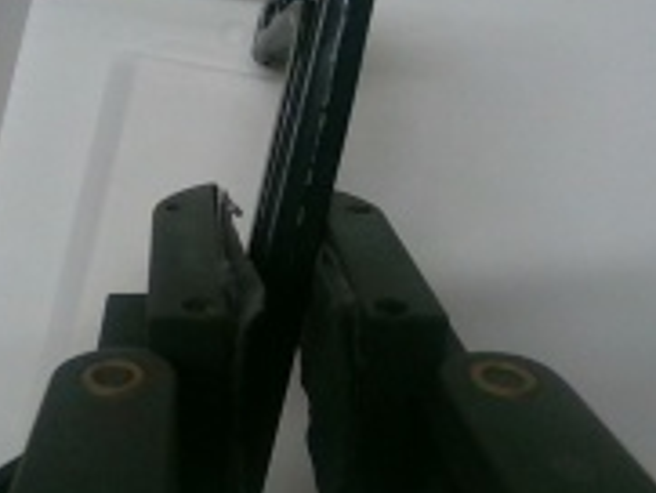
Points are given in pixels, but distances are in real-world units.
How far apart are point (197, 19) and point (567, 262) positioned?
0.077 meters

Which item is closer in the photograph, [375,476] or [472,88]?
[375,476]

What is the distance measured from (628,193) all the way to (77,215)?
0.312 feet

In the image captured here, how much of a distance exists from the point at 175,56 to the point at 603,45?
7.3 cm

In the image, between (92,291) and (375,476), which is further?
(92,291)

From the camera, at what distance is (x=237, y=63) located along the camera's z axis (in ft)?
0.460

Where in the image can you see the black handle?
(313, 81)

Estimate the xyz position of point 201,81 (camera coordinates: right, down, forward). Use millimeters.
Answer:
(-23, -30, 140)

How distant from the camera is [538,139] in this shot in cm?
14.0

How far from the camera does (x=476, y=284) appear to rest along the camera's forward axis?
0.129 meters

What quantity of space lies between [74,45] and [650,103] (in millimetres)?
102

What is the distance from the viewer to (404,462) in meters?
0.078

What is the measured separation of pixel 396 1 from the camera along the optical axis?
0.142 metres

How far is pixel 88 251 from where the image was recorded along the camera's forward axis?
0.140m

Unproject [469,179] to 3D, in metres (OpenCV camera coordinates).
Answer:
(0.023, -0.012, 0.140)

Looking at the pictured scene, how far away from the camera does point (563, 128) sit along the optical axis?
0.140 m

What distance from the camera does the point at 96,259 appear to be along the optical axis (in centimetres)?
14.0
